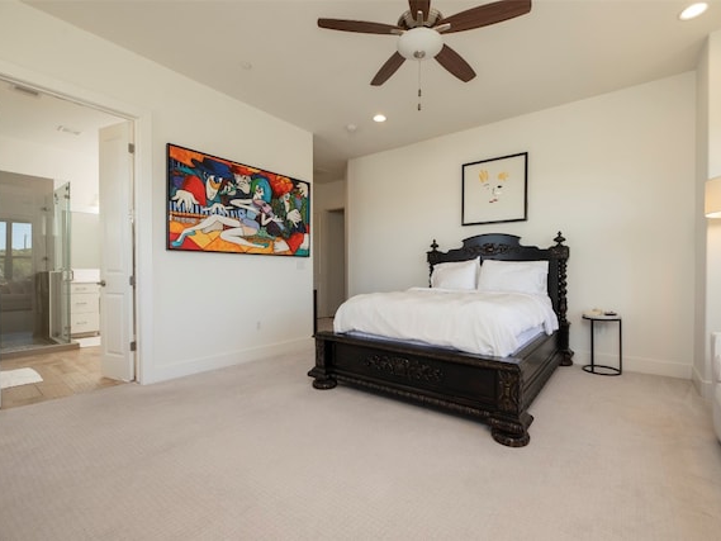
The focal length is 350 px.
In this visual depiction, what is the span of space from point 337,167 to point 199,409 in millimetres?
4869

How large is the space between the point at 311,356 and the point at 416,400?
199 cm

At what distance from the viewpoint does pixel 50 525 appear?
4.90 ft

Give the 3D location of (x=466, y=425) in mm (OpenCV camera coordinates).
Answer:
(725, 1048, 2311)

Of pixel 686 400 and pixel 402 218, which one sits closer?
pixel 686 400

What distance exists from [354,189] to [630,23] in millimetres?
4021

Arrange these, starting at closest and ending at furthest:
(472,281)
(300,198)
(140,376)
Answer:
(140,376) → (472,281) → (300,198)

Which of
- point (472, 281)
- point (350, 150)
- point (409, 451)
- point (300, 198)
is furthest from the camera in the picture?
point (350, 150)

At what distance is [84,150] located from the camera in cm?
558

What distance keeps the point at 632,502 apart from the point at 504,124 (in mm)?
4043

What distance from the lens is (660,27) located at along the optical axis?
2577mm

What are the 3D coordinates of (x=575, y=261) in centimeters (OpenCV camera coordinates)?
(243, -10, 378)

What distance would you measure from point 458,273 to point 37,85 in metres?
4.06

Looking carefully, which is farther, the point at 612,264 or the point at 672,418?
the point at 612,264

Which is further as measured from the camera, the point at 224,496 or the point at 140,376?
the point at 140,376

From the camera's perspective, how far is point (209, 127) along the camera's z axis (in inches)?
148

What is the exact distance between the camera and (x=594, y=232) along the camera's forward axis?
3660 millimetres

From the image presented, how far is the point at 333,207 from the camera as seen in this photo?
730 centimetres

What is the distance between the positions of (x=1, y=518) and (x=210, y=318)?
2.29 metres

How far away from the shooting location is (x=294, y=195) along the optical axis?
457 centimetres

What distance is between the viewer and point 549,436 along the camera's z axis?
2.11m

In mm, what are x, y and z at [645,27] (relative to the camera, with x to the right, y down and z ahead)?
(2220, -1892, 2583)

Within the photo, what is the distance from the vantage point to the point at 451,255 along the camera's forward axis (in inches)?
179
